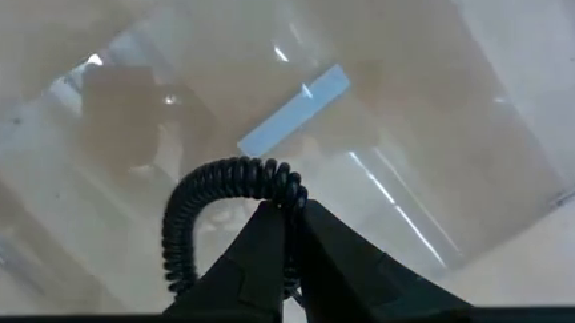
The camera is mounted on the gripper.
- Based on this photo, what's the distance between the black spring keychain at pixel <224, 177> and the spot at <430, 108>?
- 94 mm.
- What is the distance between the camera and the black spring keychain at pixel <224, 177>?
- 111 mm.
- What's the depth to the spot at <96, 13>?
- 138 mm.
- In terms of distance to the camera, which is greater: the spot at <430, 108> or the spot at <485, 301>?
- The spot at <485, 301>.
- How far off is the spot at <104, 1> from whoever took this picture?
- 137 mm.
- How far is the spot at <485, 301> to the spot at <96, 13>?
- 198 mm.
